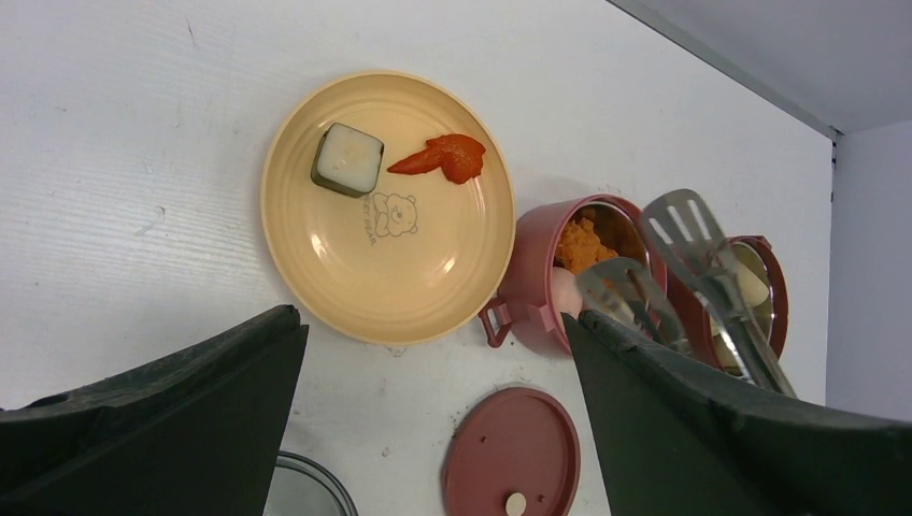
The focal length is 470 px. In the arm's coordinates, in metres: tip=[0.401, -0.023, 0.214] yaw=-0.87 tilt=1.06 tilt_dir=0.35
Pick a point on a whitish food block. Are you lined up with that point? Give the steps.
Whitish food block: pixel (350, 151)
Going straight down, the gripper lands at: (296, 306)
Error right in the picture ≈ 0.024 m
Error up in the picture ≈ 0.105 m
Picture right, in the arm's axes = (cos(yaw), sin(yaw)) = (cos(-0.87), sin(-0.87)) = (0.645, -0.764)
Picture up, in the arm's axes = (-sin(yaw), cos(yaw)) = (0.764, 0.645)
Move = error right × picture right + error up × picture up = 0.024 × (0.645, -0.764) + 0.105 × (0.764, 0.645) = (0.096, 0.049) m
Target = tip + move = (0.401, -0.023) + (0.096, 0.049) = (0.497, 0.026) m
Distance to move = √(0.096² + 0.049²) = 0.108 m
Lined up (within 0.02 m)? 0.108 ≥ 0.02, so no
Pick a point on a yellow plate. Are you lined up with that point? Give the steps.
Yellow plate: pixel (390, 258)
Going straight down, the gripper lands at: (296, 306)
Error right in the picture ≈ 0.068 m
Error up in the picture ≈ 0.036 m
Picture right, in the arm's axes = (cos(yaw), sin(yaw)) = (cos(-0.87), sin(-0.87)) = (0.645, -0.764)
Picture up, in the arm's axes = (-sin(yaw), cos(yaw)) = (0.764, 0.645)
Move = error right × picture right + error up × picture up = 0.068 × (0.645, -0.764) + 0.036 × (0.764, 0.645) = (0.071, -0.029) m
Target = tip + move = (0.401, -0.023) + (0.071, -0.029) = (0.472, -0.052) m
Distance to move = √(0.071² + (-0.029)²) = 0.077 m
Lined up (within 0.02 m)? 0.077 ≥ 0.02, so no
